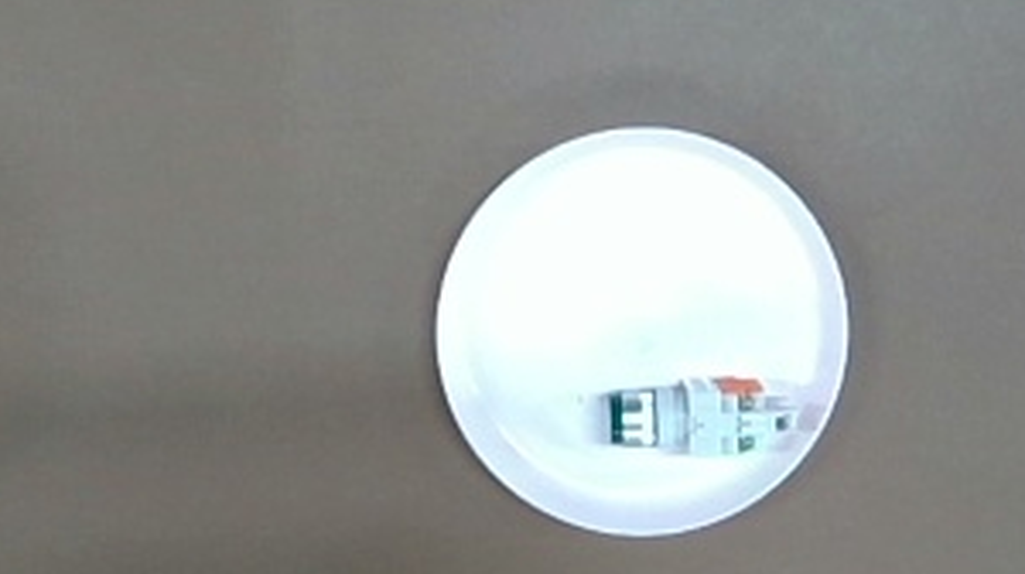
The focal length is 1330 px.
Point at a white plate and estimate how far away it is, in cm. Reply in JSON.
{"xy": [640, 257], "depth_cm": 60.2}
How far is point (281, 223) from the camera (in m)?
0.611
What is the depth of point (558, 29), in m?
0.595
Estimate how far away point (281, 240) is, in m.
0.612
